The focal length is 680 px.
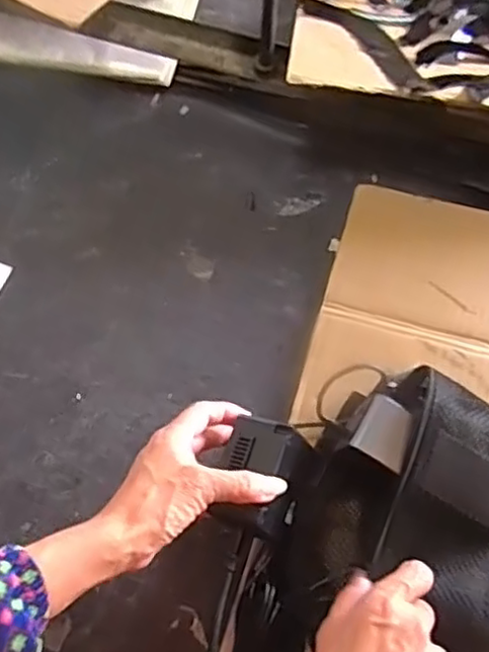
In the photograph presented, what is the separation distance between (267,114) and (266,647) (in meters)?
0.514

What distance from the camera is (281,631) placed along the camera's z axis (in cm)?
48.5

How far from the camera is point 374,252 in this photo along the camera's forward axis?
2.121 ft

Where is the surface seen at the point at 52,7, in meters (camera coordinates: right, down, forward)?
(-0.187, -0.300, 0.669)

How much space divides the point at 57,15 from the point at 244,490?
494mm

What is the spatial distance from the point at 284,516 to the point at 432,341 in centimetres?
21.5

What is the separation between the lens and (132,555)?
395 millimetres

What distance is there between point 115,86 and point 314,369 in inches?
15.06

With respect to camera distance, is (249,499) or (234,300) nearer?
(249,499)

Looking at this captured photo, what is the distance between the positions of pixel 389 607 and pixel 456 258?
34.9 cm

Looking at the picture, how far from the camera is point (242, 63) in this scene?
70.4 cm

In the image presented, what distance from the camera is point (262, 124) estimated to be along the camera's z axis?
72.5 cm

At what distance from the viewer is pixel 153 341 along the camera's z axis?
0.609 meters

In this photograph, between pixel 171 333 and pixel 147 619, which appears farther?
pixel 171 333

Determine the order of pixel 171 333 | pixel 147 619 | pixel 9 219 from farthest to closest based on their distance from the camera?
1. pixel 9 219
2. pixel 171 333
3. pixel 147 619

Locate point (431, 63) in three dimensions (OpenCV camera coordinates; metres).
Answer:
(0.174, -0.244, 0.690)

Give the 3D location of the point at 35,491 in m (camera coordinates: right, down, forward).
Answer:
(-0.179, 0.143, 0.554)

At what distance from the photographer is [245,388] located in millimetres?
593

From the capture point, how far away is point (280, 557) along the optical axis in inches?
19.24

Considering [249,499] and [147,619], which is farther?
[147,619]

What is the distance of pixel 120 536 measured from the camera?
39.1 cm

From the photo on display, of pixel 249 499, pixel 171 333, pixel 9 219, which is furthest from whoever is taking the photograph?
pixel 9 219

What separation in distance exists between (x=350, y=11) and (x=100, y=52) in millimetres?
267
